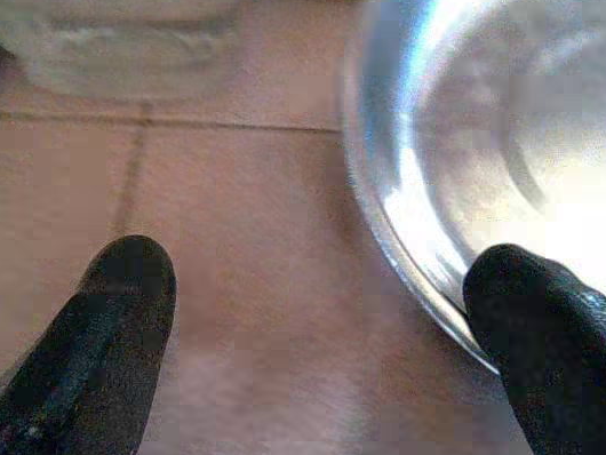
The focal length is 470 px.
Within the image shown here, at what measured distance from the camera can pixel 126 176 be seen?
5.48 inches

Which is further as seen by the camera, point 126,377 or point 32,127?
point 32,127

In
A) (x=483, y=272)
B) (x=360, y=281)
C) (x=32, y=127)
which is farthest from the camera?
(x=32, y=127)

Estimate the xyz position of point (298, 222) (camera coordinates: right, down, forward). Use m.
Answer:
(-0.001, -0.001, 0.134)

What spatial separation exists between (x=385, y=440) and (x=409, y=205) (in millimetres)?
58

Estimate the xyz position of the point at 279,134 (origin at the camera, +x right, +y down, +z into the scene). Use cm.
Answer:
(-0.8, -3.2, 15.8)

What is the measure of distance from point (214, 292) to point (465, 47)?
10.3 centimetres

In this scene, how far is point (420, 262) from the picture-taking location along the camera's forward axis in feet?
0.372

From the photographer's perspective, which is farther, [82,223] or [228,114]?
[228,114]

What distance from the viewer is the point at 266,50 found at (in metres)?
0.186

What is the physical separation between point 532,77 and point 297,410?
0.386ft

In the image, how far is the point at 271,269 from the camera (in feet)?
0.407

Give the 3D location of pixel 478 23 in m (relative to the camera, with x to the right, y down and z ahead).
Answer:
(0.053, -0.062, 0.142)

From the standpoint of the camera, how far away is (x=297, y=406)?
0.104m

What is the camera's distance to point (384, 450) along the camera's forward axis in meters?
0.100

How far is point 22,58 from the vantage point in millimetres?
144

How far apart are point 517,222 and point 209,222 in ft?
0.279

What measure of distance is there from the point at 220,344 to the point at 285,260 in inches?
1.17

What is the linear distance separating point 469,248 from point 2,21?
0.149 metres

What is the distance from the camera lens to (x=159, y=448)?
9.4cm

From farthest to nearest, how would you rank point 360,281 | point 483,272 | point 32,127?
point 32,127, point 360,281, point 483,272

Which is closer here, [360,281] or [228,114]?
[360,281]

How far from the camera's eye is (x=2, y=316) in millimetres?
107
